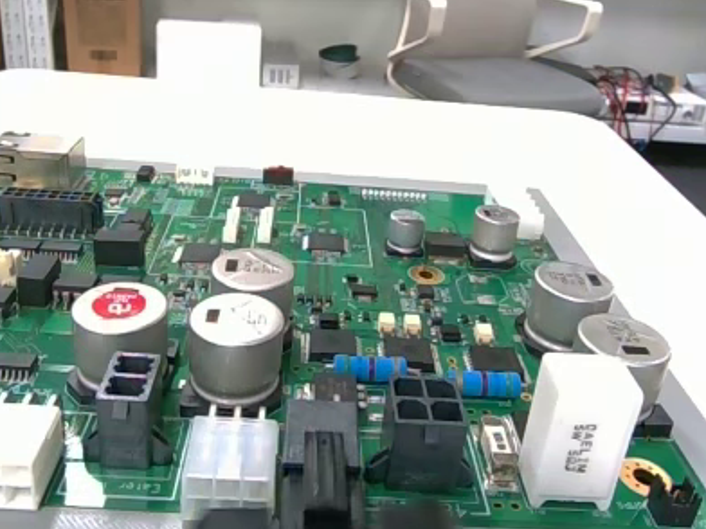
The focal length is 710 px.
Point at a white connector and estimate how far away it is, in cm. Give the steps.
Location: (236, 465)
Opposite edges: (183, 463), (277, 468)
Apparent size = √((277 - 183)² + (468 - 463)²) = 94 px
True size ≈ 1.5 cm
Distance = focal length · true size / apparent size = 710 · 1.5 / 94 = 11.3 cm
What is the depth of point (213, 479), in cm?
11.3
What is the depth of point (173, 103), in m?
0.763
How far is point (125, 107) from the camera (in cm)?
73.6
